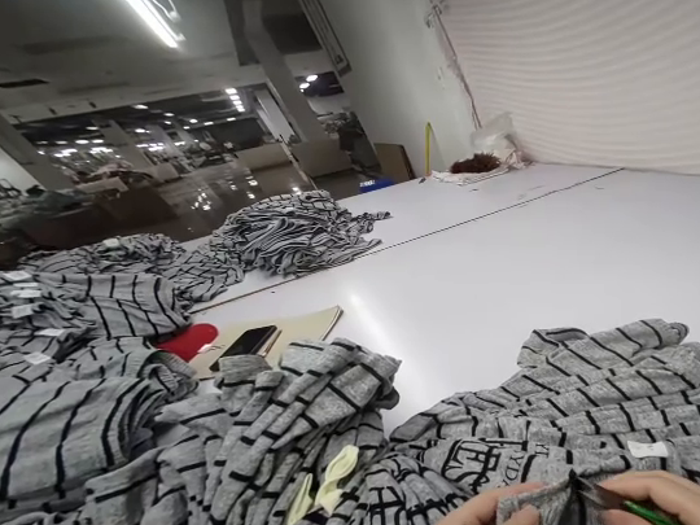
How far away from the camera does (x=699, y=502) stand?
173mm

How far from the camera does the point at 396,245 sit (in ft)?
4.99

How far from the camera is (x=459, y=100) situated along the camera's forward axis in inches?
92.22

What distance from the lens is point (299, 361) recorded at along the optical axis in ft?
1.50

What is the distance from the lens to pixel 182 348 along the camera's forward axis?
1246 mm

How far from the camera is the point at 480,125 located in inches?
90.25

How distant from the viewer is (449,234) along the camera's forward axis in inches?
58.47

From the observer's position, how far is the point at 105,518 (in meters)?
0.39
